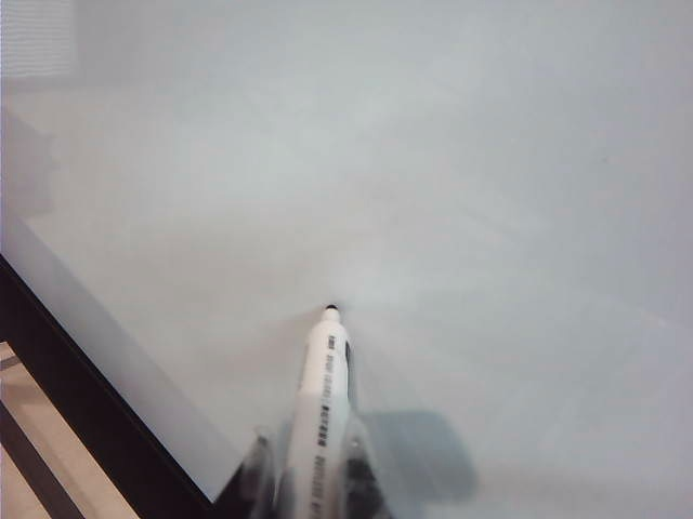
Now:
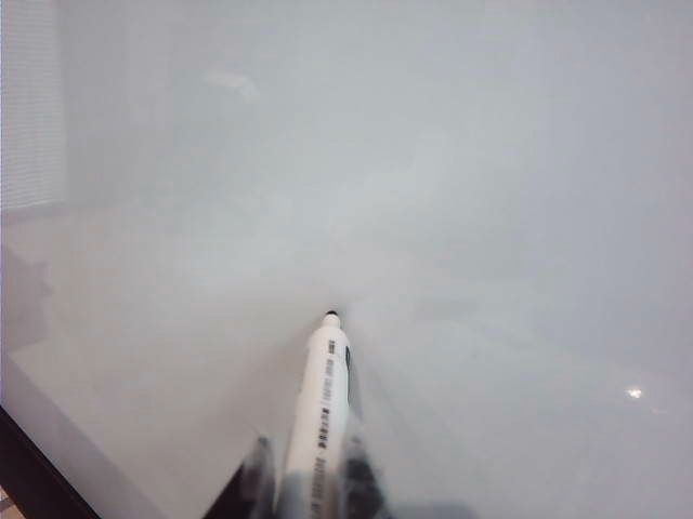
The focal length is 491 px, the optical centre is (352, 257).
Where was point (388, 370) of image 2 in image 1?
[467, 183]
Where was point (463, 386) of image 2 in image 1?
[577, 200]
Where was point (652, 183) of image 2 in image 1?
out of view
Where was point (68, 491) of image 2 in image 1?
[66, 341]
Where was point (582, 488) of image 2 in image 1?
out of view
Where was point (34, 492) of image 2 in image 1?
[30, 339]
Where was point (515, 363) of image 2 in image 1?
[669, 162]
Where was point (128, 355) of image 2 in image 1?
[134, 182]
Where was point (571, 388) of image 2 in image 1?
out of view
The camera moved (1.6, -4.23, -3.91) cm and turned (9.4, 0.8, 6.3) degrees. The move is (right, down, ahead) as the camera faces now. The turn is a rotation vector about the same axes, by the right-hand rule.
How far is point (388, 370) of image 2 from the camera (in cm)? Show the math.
Match in image 1: (467, 183)
Lens distortion: small
Without the rotation = (467, 183) rotated by (-9.4, -0.8, -6.3) degrees = (454, 252)
Disparity in y = 252 - 370 = -118 px
Pixels from centre = 252 - 257 = -5 px
Depth = (focal length · move down - pixels from centre · move ahead) / disparity = (491 · (-4.23) - (-5) · (-3.91)) / (-118) = (-2076.93 - 19.55) / (-118) = -2096.48 / (-118) = 17.8 cm
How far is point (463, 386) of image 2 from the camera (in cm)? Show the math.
Match in image 1: (577, 200)
Lens distortion: small
Without the rotation = (577, 200) rotated by (-9.4, -0.8, -6.3) degrees = (564, 257)
Disparity in y = 257 - 386 = -129 px
Pixels from centre = 257 - 257 = 0 px
Depth = (focal length · move down - pixels from centre · move ahead) / disparity = (491 · (-4.23) - 0 · (-3.91)) / (-129) = (-2076.93 - 0) / (-129) = -2076.93 / (-129) = 16.1 cm
